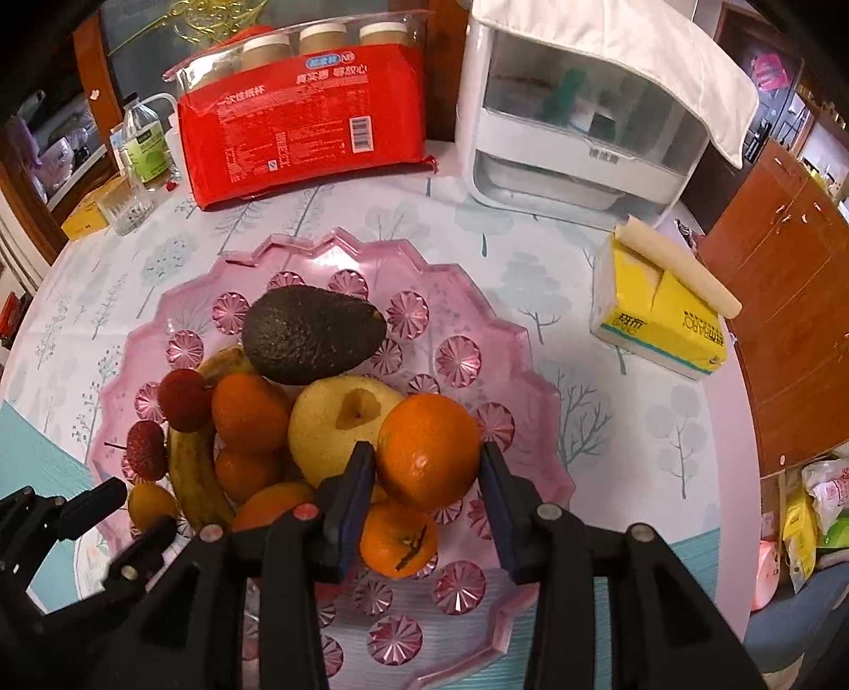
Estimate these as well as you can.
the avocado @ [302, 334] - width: 2.0 in
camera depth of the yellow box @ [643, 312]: 8.1 in
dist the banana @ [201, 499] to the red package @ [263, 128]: 13.5 in
